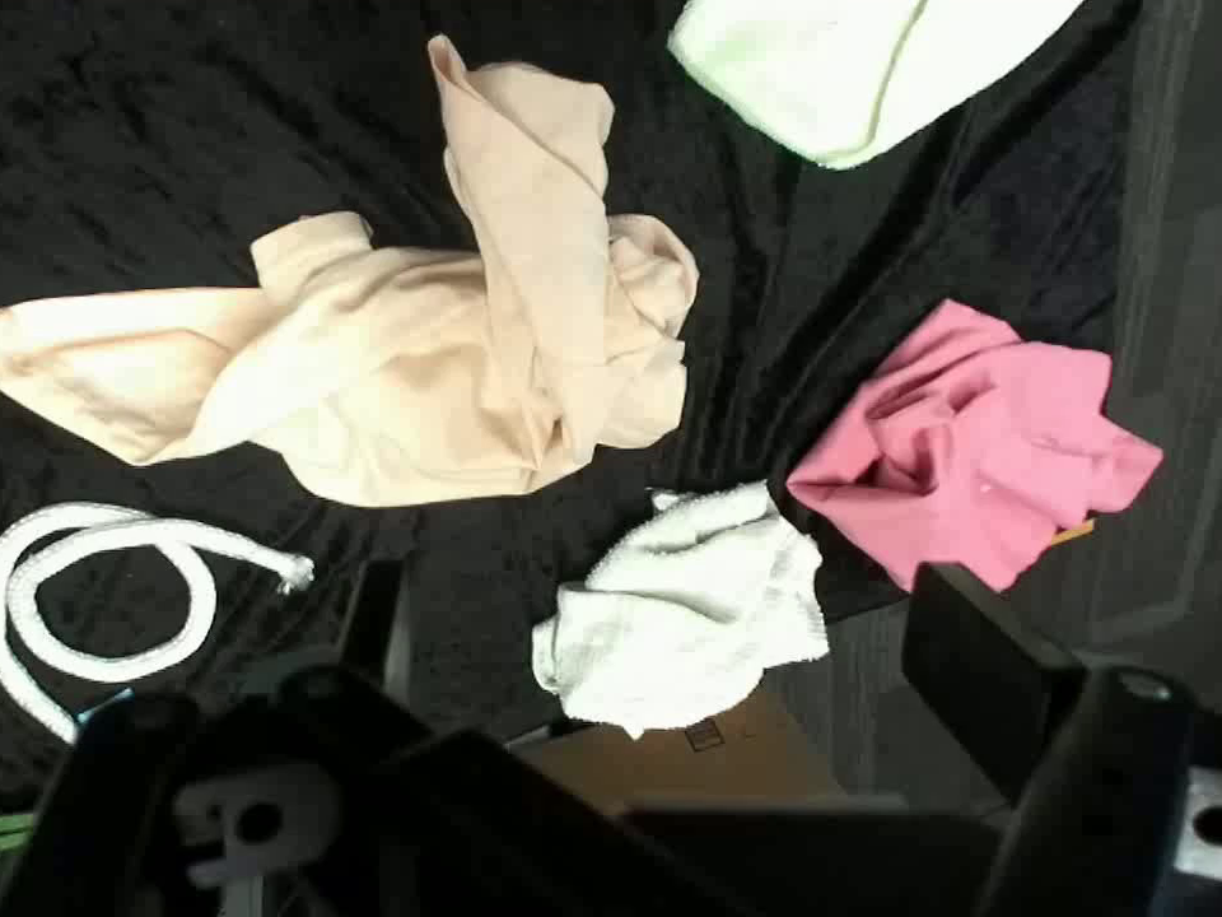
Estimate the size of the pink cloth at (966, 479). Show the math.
Real size ≈ 17.2 cm
Edges: (889, 572), (1076, 349)
Apparent size = √((1076 - 889)² + (572 - 349)²) = 291 px
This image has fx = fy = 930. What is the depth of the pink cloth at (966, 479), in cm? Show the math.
Depth = focal length · real size / apparent size = 930 · 17.2 / 291 = 55.0 cm
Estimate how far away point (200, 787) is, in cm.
10.2
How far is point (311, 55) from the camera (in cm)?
42.1
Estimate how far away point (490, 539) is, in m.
0.57
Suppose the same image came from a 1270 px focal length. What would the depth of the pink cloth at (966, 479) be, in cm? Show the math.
Depth = focal length · real size / apparent size = 1270 · 17.2 / 291 = 75.1 cm
